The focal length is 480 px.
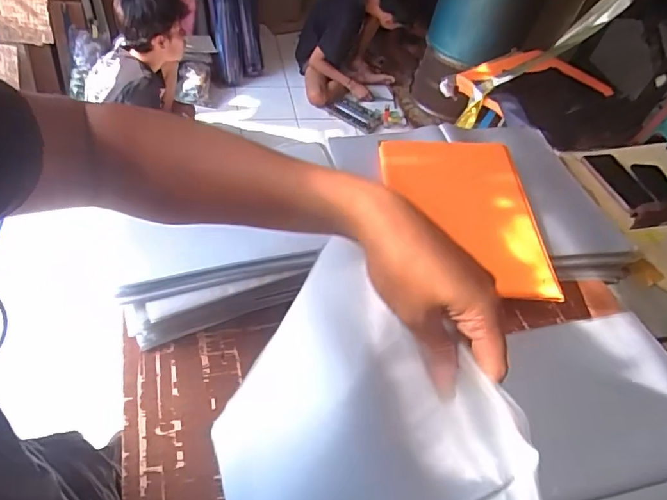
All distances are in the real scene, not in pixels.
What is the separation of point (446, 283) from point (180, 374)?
1.522ft

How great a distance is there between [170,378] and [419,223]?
0.472 m

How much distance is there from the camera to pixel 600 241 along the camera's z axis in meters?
0.890

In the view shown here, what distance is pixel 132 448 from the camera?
1.891 ft

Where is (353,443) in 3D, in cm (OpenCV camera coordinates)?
(1.4, 16.5, 40.8)

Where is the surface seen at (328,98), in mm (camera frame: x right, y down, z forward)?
(-47, -859, 2801)

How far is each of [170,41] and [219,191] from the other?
1.604 meters

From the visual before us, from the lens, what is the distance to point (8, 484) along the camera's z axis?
27.2cm

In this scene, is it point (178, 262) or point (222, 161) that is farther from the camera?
point (178, 262)

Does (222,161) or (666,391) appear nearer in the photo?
(222,161)

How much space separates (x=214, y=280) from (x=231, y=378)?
0.145 meters

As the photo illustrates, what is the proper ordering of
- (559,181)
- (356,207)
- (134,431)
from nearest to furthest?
(356,207) < (134,431) < (559,181)

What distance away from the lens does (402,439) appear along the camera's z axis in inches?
14.65

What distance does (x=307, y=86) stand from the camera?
2840 millimetres

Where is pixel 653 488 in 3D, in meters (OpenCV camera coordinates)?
(0.393, 0.299, 0.643)

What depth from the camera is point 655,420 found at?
708mm

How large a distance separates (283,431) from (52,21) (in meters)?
2.364

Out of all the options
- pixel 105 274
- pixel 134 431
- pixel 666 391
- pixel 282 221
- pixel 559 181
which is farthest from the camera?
pixel 559 181

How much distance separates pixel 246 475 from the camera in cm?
52.9

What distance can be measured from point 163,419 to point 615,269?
2.620ft

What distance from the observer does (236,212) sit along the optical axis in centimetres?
37.0

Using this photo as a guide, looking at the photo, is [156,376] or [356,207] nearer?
[356,207]

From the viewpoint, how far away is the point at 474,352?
343 mm
